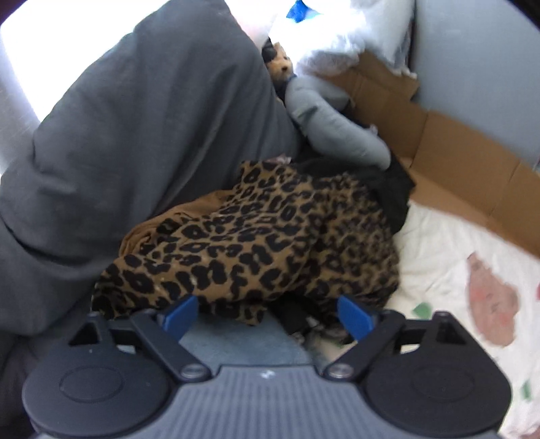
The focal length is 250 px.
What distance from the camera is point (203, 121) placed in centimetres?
32.0

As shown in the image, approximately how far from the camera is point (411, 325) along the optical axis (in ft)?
0.265

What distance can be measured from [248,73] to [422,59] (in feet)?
1.415

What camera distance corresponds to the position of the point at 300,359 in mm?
234

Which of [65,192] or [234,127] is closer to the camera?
[65,192]

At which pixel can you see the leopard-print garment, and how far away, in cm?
(257,250), 23.6 cm

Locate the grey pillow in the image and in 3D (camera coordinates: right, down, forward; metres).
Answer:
(135, 135), at (-0.170, -0.126, 0.265)

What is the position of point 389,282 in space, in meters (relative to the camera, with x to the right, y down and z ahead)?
(0.164, 0.064, 0.308)

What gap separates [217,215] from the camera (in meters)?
0.295

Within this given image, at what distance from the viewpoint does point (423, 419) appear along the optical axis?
3.5cm

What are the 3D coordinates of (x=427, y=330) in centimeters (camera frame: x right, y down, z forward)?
(5.9, 3.6, 7.4)

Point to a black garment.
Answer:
(395, 189)

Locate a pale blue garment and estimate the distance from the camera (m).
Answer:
(236,341), 0.225 m

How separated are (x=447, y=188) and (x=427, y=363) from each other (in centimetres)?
71.4

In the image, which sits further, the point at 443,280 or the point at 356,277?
the point at 443,280

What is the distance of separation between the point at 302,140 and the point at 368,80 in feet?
0.853

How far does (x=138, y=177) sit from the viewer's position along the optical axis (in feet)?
0.936

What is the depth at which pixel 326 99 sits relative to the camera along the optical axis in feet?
1.644

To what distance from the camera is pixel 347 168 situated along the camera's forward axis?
391 millimetres

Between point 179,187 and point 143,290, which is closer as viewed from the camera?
point 143,290

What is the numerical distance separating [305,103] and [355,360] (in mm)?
463
